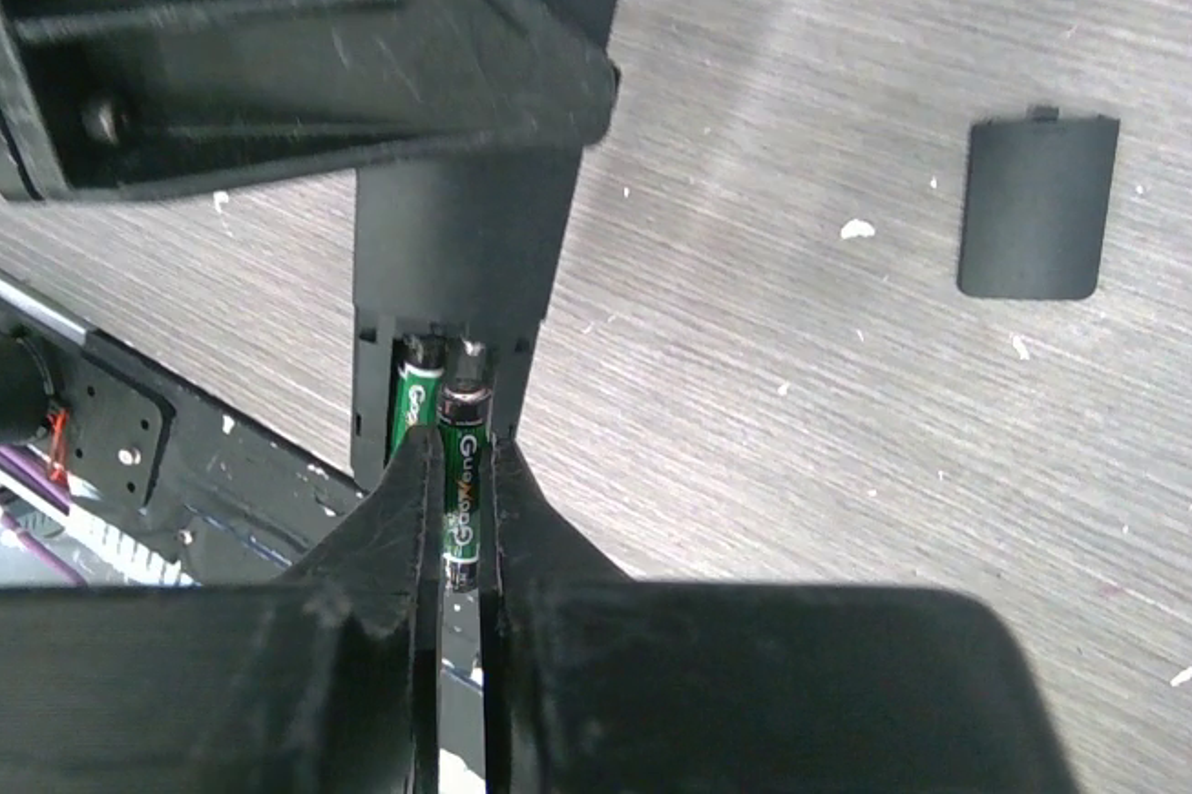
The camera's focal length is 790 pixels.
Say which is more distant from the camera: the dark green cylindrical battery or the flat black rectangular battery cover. the flat black rectangular battery cover
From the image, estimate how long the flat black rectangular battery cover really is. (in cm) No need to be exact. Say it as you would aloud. six centimetres
